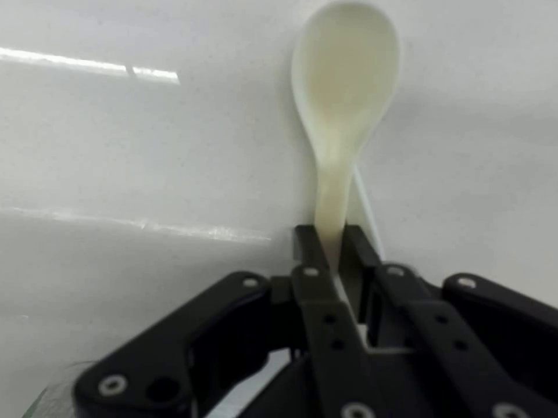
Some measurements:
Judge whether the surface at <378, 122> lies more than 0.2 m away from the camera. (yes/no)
No.

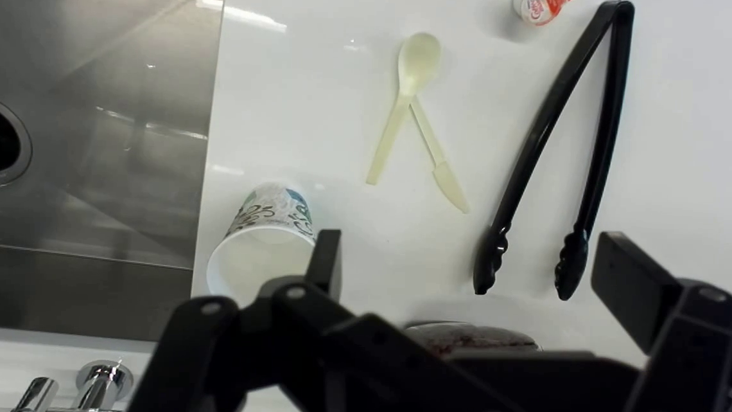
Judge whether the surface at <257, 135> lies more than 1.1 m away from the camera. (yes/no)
No.

